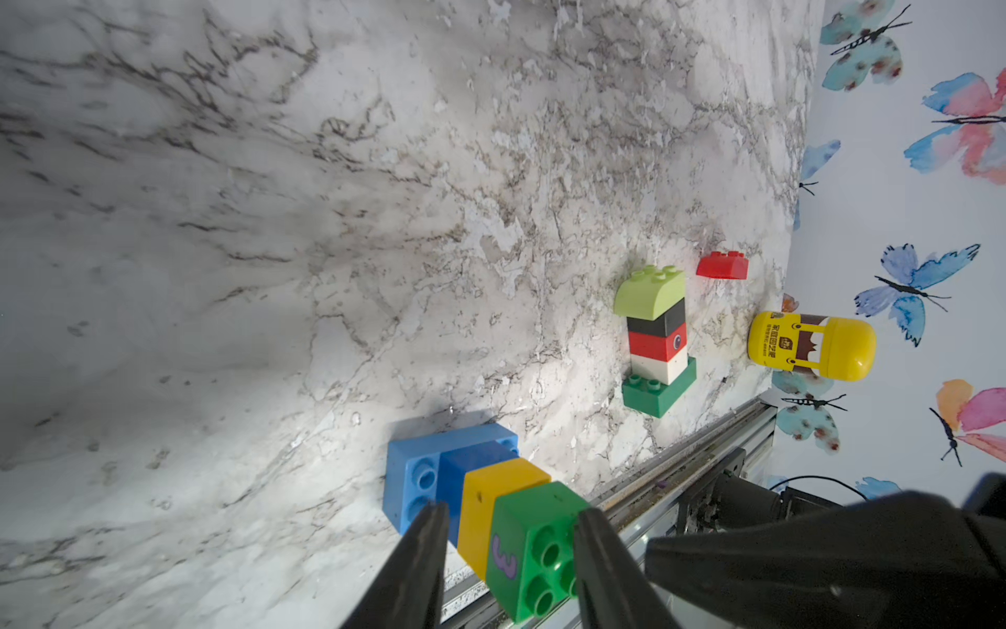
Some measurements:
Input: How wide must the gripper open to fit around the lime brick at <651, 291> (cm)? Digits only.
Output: 5.0
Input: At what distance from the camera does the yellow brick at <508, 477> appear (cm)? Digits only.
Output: 13.9
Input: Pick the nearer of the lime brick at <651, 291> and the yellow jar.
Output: lime brick
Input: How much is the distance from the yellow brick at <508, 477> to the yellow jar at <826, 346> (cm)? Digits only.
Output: 48.2
